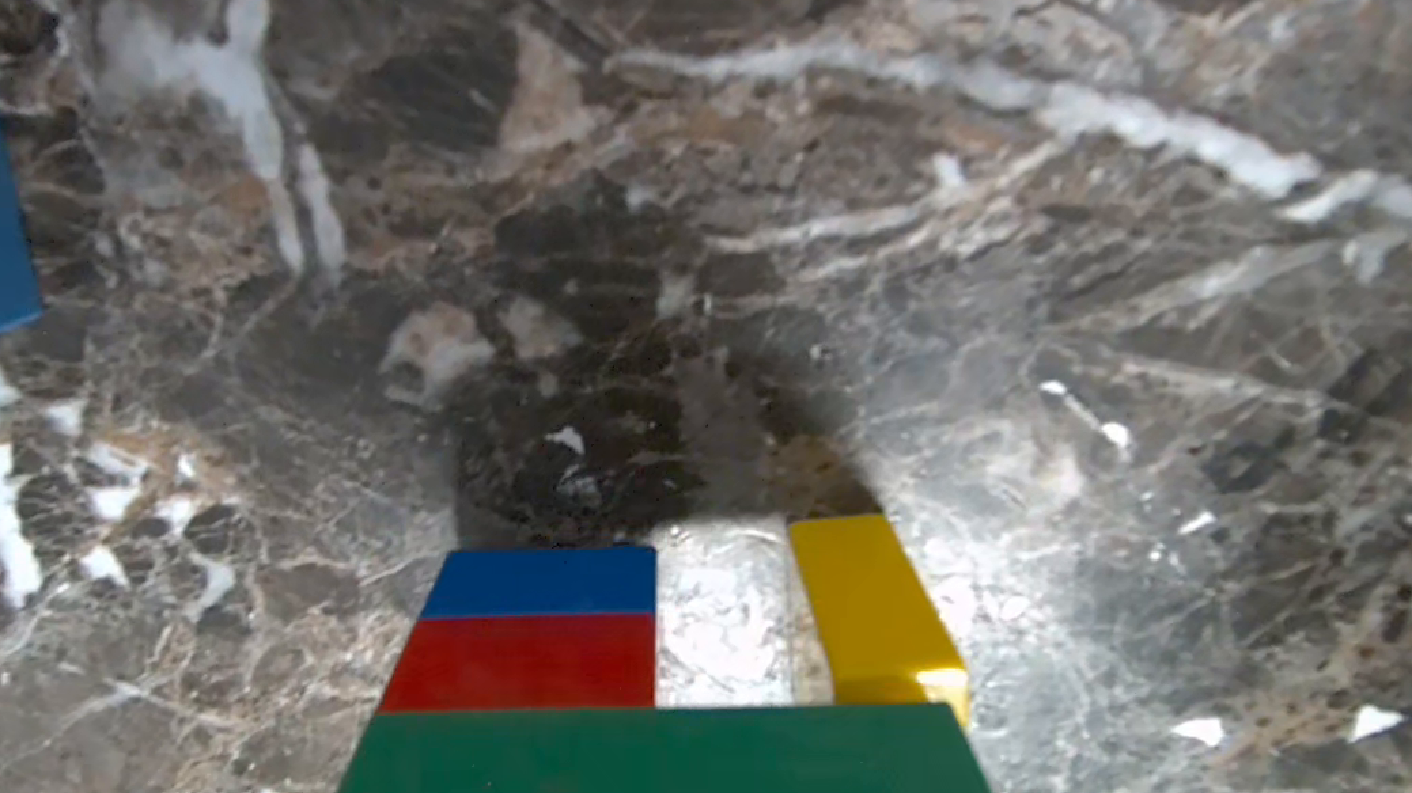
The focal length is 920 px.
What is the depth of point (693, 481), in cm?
13.9
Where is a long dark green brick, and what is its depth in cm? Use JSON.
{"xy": [662, 792], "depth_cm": 8.6}
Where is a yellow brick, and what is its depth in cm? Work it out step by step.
Location: (865, 594)
Endpoints: (820, 644), (937, 609)
Apparent size = sqrt((937 - 820)^2 + (644 - 609)^2) = 122 px
Actual size ≈ 1.6 cm
Depth = focal length * actual size / apparent size = 920 * 1.6 / 122 = 12.1 cm
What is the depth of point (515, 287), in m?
0.129
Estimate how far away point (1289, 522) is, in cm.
14.1
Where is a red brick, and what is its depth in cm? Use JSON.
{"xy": [522, 661], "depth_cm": 10.9}
